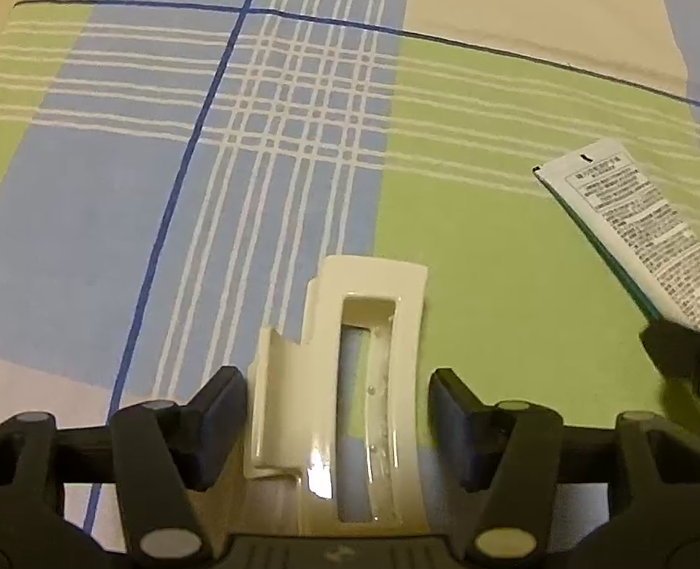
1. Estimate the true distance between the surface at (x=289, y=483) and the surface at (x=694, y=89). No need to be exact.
26 cm
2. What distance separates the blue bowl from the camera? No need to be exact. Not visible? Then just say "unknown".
unknown
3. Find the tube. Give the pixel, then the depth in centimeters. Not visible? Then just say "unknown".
(x=636, y=221), 19 cm
